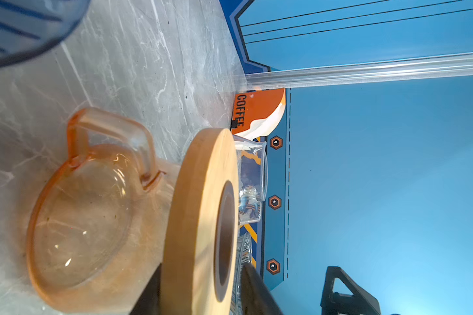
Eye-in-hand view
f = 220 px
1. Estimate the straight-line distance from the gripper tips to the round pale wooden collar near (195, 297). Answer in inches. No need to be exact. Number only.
1
